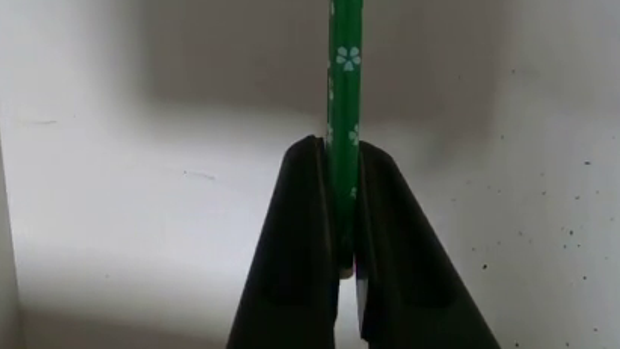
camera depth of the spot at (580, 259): 156 mm.
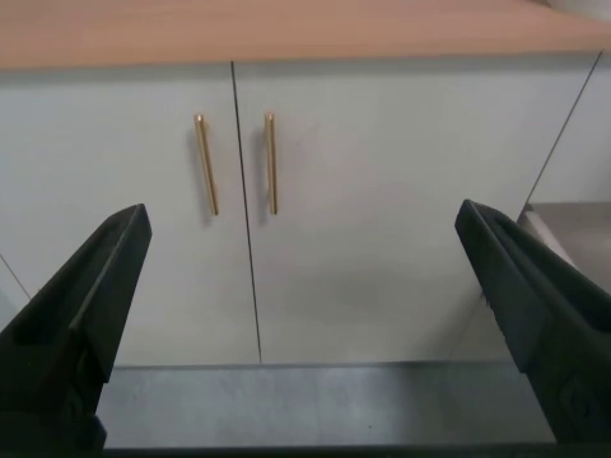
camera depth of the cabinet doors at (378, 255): 658 mm.
